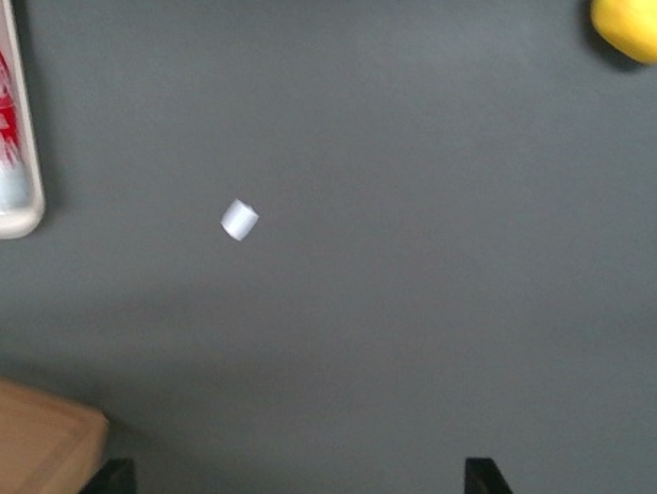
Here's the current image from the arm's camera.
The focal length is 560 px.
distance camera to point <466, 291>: 53.1 cm.
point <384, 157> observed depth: 50.6 cm.
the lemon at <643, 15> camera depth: 44.4 cm.
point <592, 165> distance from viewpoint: 50.8 cm.
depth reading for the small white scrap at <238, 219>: 51.3 cm.
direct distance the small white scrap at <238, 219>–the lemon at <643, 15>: 37.2 cm.
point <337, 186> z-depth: 51.1 cm.
